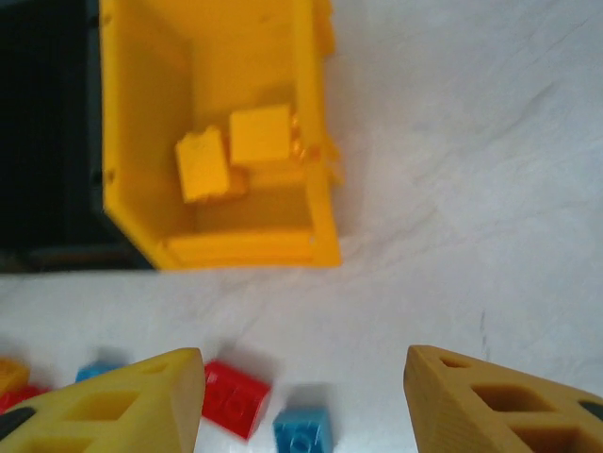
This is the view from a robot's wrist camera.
Q1. From the camera's perspective, does the yellow bin @ (245, 247) sit right or left of the hand?
a. left
b. right
A1. a. left

Q2. From the yellow bin @ (245, 247) to the red brick @ (236, 398): what is the 3D move in camera-relative left/right, up/down and forward/back?
a. left: 0.9 cm; up: 9.9 cm; forward: 1.7 cm
b. left: 0.9 cm; down: 9.9 cm; forward: 1.7 cm
A2. b. left: 0.9 cm; down: 9.9 cm; forward: 1.7 cm

Q3. Measured directly from the gripper's fingertips, is the blue brick @ (303, 432) at most 7 cm away?
a. Yes
b. No
A3. b. No

